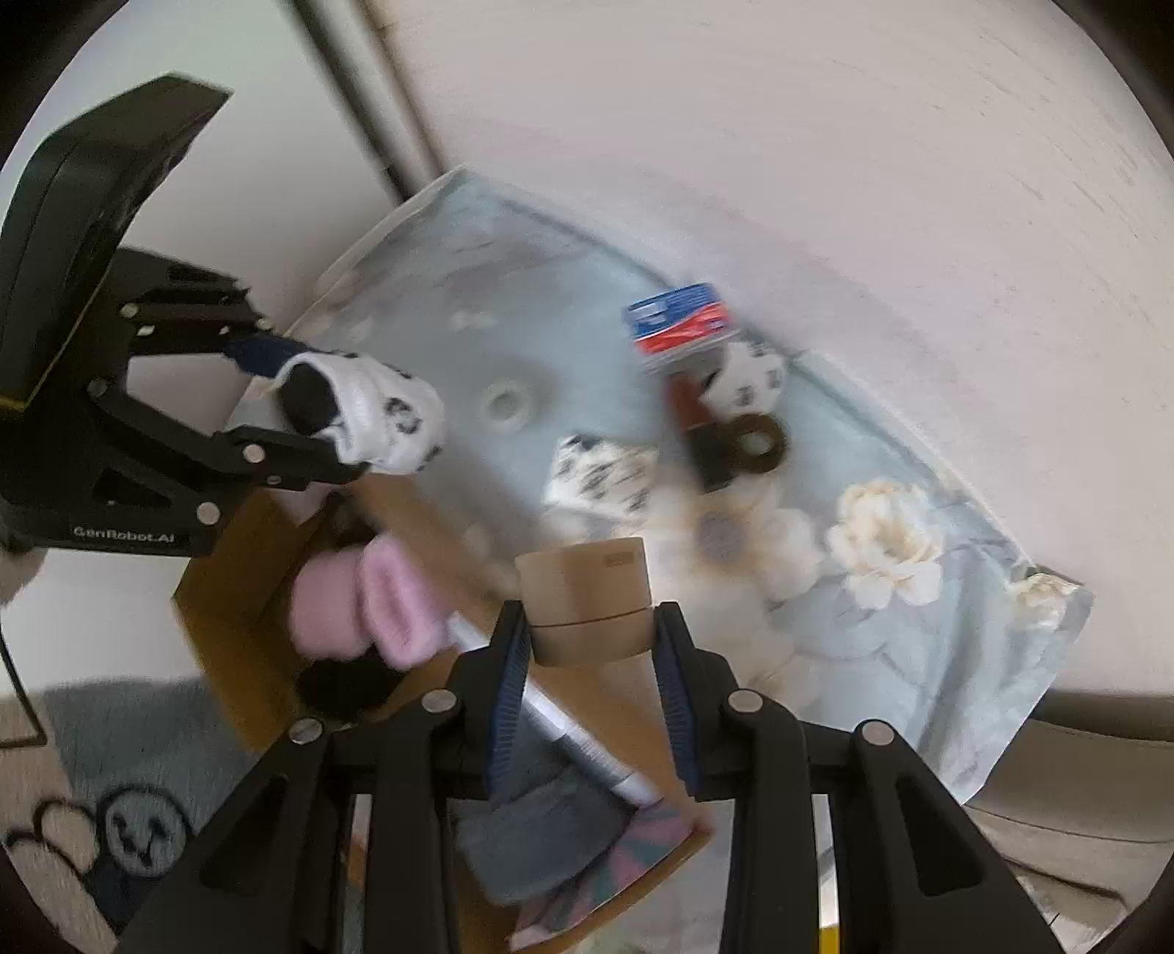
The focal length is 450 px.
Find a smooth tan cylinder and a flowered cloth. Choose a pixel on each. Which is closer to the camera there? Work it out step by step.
Smooth tan cylinder: at (587, 602), depth ≈ 10.4 cm
Flowered cloth: at (917, 587), depth ≈ 24.2 cm
Compare the depths: 10.4 < 24.2
Closer to the camera: smooth tan cylinder
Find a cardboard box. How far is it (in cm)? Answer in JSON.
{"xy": [242, 587], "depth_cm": 23.8}
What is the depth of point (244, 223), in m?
0.25
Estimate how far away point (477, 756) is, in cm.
6.5
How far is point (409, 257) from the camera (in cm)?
35.5
